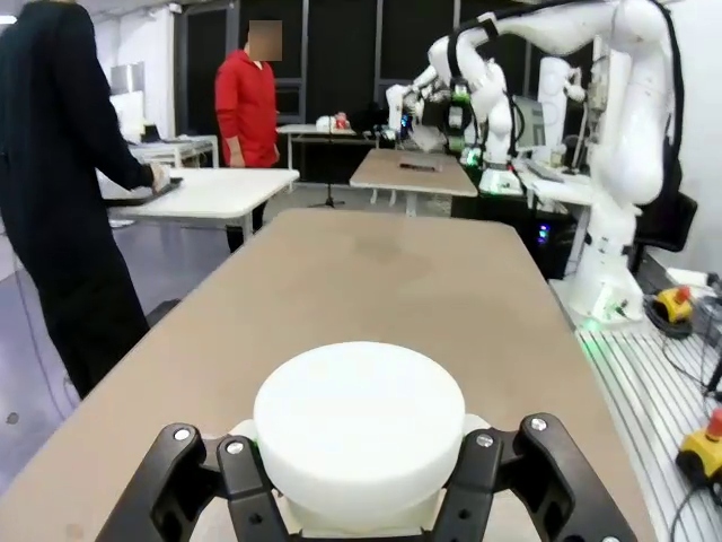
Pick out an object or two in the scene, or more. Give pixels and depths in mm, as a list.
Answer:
- round cap (359,420): 93 mm
- long desk (373,283): 663 mm

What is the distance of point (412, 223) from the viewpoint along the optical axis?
0.97m

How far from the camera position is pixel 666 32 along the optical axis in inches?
20.09

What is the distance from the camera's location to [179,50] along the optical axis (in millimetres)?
4294

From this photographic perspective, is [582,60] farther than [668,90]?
Yes

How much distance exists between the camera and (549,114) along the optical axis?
10.662ft

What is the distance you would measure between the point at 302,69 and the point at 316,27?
49.9 centimetres

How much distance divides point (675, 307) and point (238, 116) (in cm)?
220.6

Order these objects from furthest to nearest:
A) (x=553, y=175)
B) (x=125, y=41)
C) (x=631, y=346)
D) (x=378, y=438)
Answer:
1. (x=125, y=41)
2. (x=553, y=175)
3. (x=631, y=346)
4. (x=378, y=438)

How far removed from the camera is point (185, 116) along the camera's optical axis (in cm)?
468.9

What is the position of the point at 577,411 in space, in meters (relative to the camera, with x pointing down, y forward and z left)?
(0.148, 0.394, -0.242)

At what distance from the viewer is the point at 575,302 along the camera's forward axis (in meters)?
0.85

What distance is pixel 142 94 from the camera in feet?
10.47

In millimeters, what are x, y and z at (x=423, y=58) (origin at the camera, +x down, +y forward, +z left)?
(-2278, 3770, -667)

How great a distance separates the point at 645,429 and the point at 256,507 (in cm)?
69.3

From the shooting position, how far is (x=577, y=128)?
4.09 m

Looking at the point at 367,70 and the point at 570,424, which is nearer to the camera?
the point at 570,424

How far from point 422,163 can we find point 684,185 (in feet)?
7.47
